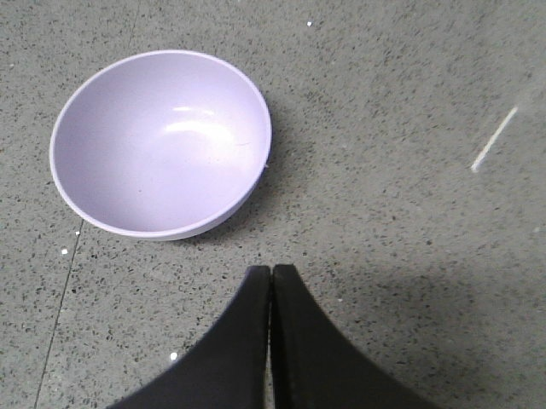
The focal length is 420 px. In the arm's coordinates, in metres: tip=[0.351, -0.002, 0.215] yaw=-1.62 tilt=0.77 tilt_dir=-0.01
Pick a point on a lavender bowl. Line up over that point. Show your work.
Lavender bowl: pixel (160, 142)
Where the gripper would land: (276, 335)
Error right in the picture ≈ -0.086 m
Error up in the picture ≈ 0.134 m
Picture right, in the arm's axes = (cos(yaw), sin(yaw)) = (cos(-1.62), sin(-1.62)) = (-0.049, -0.999)
Picture up, in the arm's axes = (-sin(yaw), cos(yaw)) = (0.999, -0.049)
Move = error right × picture right + error up × picture up = -0.086 × (-0.049, -0.999) + 0.134 × (0.999, -0.049) = (0.138, 0.079) m
Target = tip + move = (0.351, -0.002) + (0.138, 0.079) = (0.489, 0.077) m
Distance to move = √(0.138² + 0.079²) = 0.159 m
Lined up already (within 0.02 m)? 0.159 ≥ 0.02, so no
